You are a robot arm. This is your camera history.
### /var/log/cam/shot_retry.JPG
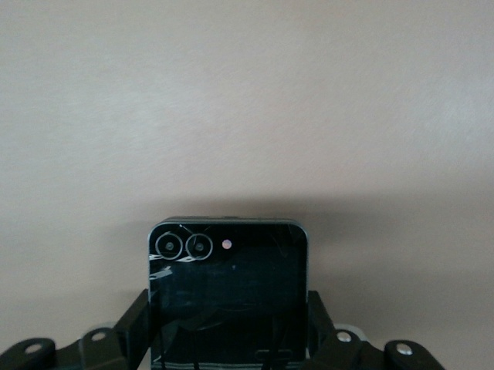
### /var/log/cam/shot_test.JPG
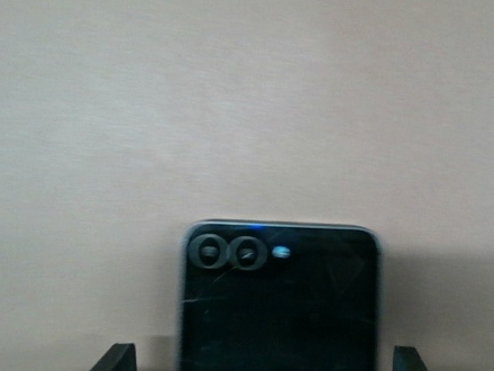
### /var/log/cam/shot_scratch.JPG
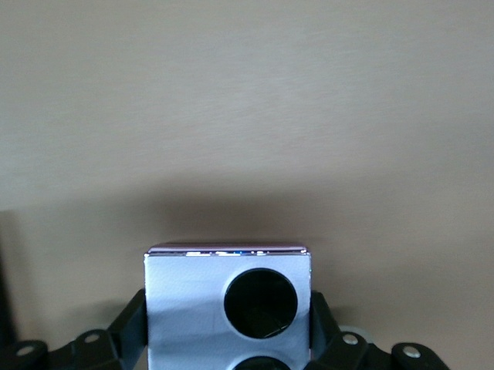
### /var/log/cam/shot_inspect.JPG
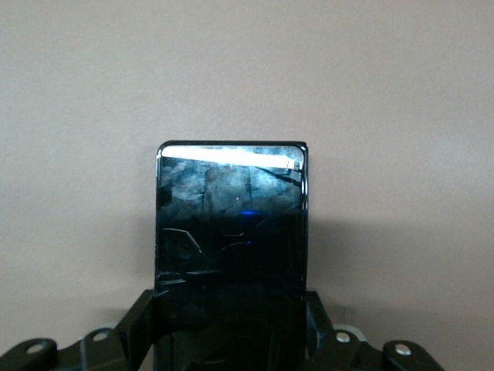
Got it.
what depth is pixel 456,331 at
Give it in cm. Roughly 16.4 centimeters from the viewpoint.
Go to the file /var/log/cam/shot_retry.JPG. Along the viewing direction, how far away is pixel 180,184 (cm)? 18.0 centimeters.
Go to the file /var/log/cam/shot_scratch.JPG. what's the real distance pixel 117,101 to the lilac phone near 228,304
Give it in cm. Roughly 10.6 centimeters.
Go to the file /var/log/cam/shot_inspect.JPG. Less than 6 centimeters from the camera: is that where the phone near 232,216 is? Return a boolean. false
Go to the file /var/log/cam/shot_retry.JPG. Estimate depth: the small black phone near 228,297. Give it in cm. I'd estimate 13.7 centimeters.
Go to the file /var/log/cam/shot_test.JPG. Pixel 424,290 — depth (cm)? Estimated at 16.2 centimeters.
